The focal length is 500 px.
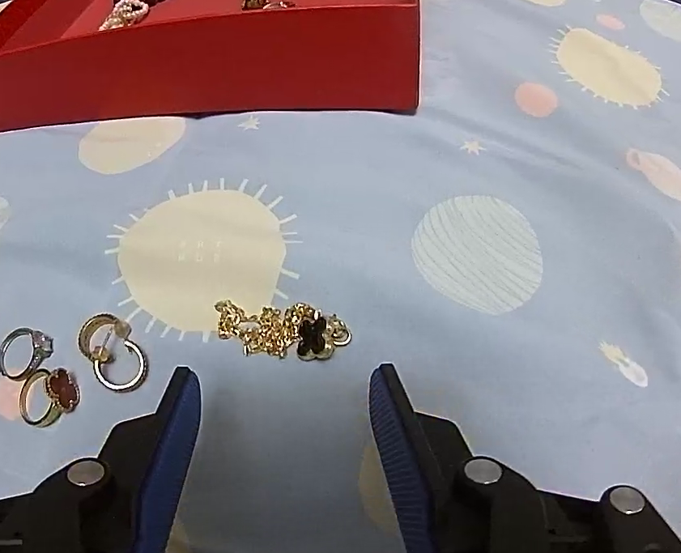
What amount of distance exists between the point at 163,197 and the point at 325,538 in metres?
0.137

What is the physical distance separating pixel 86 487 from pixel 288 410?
0.078m

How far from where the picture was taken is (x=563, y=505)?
72 millimetres

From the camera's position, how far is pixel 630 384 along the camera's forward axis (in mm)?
135

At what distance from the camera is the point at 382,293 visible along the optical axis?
159 mm

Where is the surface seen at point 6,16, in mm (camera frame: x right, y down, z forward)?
(-197, -156, 219)

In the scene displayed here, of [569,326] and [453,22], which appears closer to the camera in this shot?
[569,326]

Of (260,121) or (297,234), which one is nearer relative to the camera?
(297,234)

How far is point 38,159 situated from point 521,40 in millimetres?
254

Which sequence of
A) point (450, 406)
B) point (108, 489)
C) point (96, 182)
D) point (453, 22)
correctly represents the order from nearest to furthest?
point (108, 489) < point (450, 406) < point (96, 182) < point (453, 22)

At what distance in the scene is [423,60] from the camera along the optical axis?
221 mm

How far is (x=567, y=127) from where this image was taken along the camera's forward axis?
193 millimetres

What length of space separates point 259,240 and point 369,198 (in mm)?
42

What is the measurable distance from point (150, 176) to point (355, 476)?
0.141m

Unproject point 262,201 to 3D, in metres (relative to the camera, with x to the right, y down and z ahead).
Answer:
(-0.028, -0.028, 0.180)

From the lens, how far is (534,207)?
0.173m

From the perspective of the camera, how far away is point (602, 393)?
13.5 centimetres

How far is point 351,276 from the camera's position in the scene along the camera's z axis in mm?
162

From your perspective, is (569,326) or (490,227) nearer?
(569,326)

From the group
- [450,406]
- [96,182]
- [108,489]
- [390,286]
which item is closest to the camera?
[108,489]

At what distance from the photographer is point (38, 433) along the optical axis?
0.135 m

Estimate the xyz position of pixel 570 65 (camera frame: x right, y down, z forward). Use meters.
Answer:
(0.121, -0.104, 0.220)

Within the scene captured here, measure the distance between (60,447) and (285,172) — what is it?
5.02 inches
